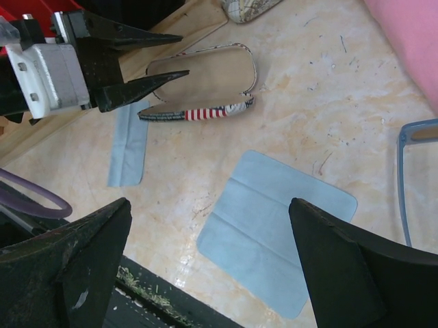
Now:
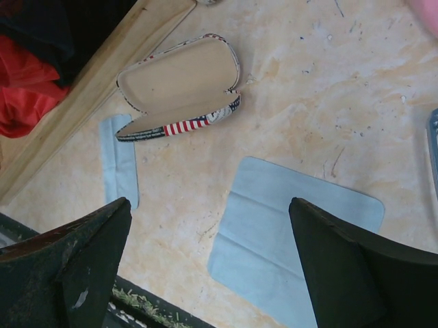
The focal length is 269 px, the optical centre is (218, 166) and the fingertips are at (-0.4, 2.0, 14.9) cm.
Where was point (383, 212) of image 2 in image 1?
[356, 207]
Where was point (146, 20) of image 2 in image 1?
[185, 23]
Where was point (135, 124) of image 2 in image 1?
[155, 108]
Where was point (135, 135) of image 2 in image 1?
[157, 116]
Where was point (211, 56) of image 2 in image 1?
[234, 62]
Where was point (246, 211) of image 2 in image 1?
[240, 196]
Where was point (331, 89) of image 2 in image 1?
[328, 105]
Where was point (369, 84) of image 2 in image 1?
[359, 106]
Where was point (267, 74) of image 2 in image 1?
[278, 85]
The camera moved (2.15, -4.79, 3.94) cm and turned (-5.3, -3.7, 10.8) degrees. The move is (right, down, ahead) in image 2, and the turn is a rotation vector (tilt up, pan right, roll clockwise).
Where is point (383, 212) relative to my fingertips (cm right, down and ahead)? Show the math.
In image 1: (356, 207)
Lens distortion: small
Without the rotation = (356, 207) rotated by (5.3, 3.7, -10.8) degrees = (381, 154)
Shift in y = 154 - 212 = -58 px
Pixels from centre = 154 - 166 = -12 px
Depth = (focal length * move down - pixels from centre * move ahead) / shift = (269 * (-4.79) - (-12) * 3.94) / (-58) = (-1288.51 - (-47.28)) / (-58) = -1241.23 / (-58) = 21.4 cm
Right of the camera ~ 13.3 cm
Down from the camera ~ 3.8 cm
Offset = (right, down, depth) - fingertips = (13.3, 3.8, 21.4) - (-0.4, 2.0, 14.9) = (13.7, 1.8, 6.5) cm
Between the fingers? no
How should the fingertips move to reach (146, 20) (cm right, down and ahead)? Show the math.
In image 1: (185, 23)
Lens distortion: small
Without the rotation = (185, 23) rotated by (5.3, 3.7, -10.8) degrees = (171, -1)
Shift in x = 171 - 146 = 25 px
Pixels from centre = 171 - 218 = -47 px
Depth = (focal length * move right - pixels from centre * move ahead) / shift = (269 * 2.15 - (-47) * 3.94) / 25 = (578.35 - (-185.18)) / 25 = 763.53 / 25 = 30.5 cm
Right of the camera ~ -8.3 cm
Down from the camera ~ -16.8 cm
Offset = (right, down, depth) - fingertips = (-8.3, -16.8, 30.5) - (-0.4, 2.0, 14.9) = (-7.9, -18.8, 15.6) cm
Between the fingers? no
